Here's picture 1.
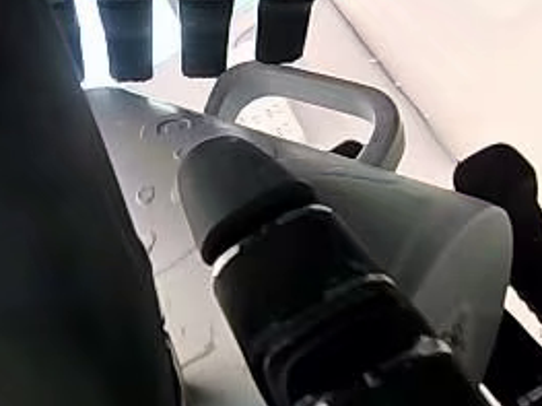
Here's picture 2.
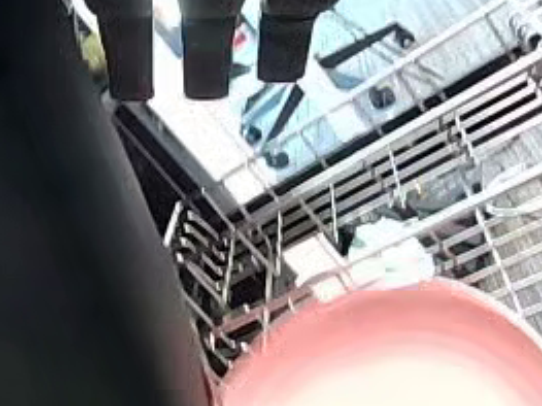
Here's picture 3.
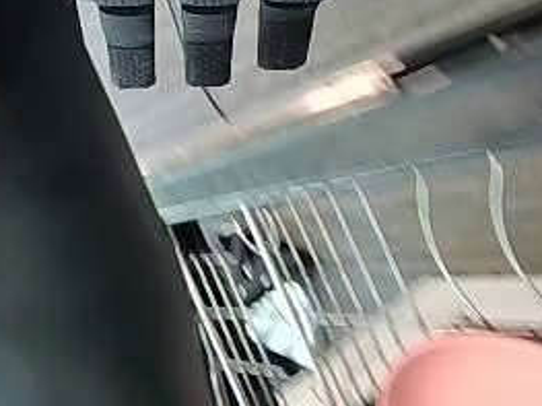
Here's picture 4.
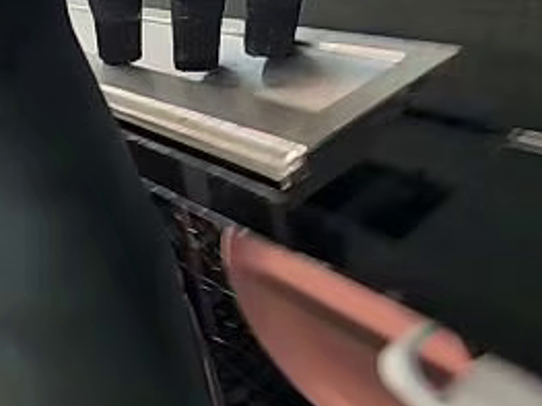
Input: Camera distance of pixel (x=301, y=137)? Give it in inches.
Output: 5.1
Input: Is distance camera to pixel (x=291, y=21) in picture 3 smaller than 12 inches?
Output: Yes.
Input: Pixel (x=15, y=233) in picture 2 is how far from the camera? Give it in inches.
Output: 2.0
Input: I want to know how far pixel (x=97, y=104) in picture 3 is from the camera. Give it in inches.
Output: 2.3
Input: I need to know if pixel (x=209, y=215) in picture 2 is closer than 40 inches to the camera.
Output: Yes.
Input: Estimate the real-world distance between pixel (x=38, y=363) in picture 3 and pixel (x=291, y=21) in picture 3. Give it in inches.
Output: 4.2
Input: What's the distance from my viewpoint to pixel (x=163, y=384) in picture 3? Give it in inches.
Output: 2.8
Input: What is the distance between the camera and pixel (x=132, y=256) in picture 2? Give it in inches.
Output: 2.6
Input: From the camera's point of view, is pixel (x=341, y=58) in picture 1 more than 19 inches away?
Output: Yes.
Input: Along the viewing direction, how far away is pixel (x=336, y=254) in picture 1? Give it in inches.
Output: 3.5
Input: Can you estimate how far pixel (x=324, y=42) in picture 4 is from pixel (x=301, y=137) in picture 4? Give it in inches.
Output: 1.8
